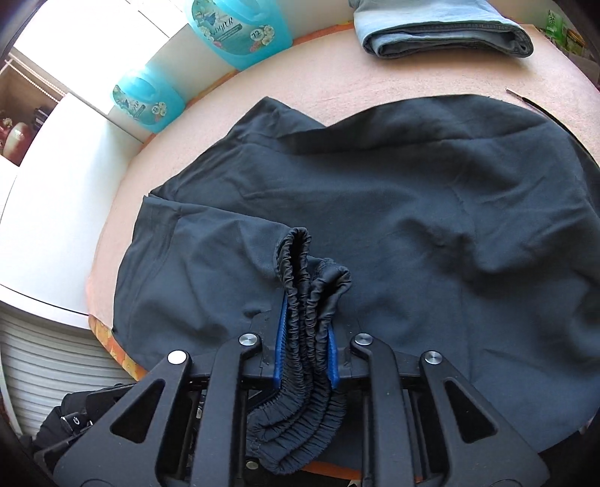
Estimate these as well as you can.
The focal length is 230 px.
The real-world distance between the point at (320, 199) and the point at (204, 100) is approximately 44.5 centimeters.
From the viewpoint of this photo, the point at (214, 124) is 32.5 centimeters away.
In this image, the depth of the point at (421, 236) is roughly 11.7 centimeters.
Measured from the camera, the point at (186, 106) is 50.6 centimeters away.
The depth at the point at (204, 100) is 41.9 centimeters.
The point at (241, 372) and the point at (421, 236) are 11.0 centimeters apart.
From the point at (465, 121) to the point at (214, 124) it is 34.5 centimeters.
The point at (241, 372) lies at roughly 6.2 centimeters from the camera.
